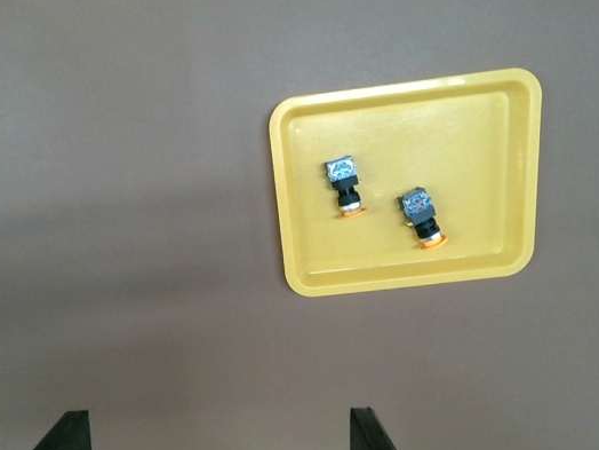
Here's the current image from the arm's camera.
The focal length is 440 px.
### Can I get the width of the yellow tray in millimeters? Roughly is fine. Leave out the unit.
333

